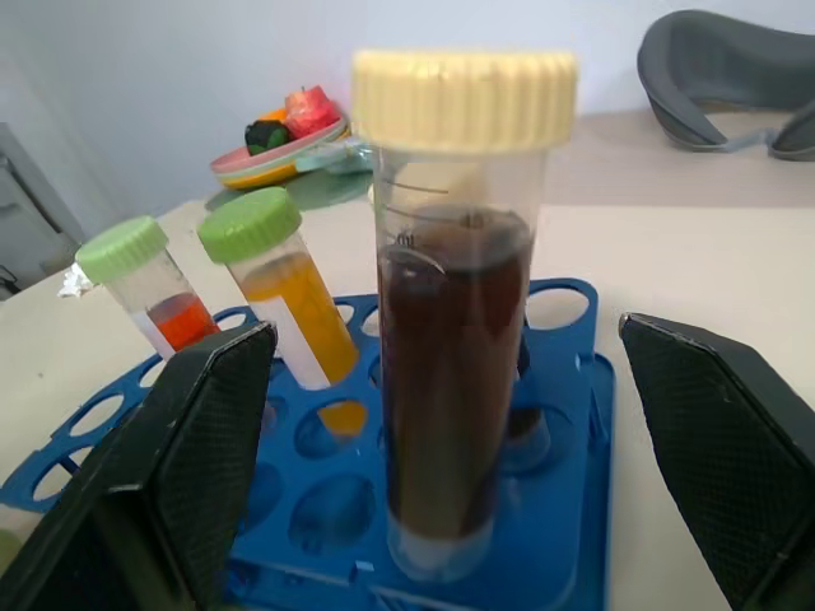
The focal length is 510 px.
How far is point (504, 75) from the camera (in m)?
0.064
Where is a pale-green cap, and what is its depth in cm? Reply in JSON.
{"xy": [259, 219], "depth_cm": 16.4}
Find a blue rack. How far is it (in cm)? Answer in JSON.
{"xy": [347, 567], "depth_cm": 12.7}
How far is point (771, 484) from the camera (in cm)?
6.1
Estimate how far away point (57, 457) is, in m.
0.212
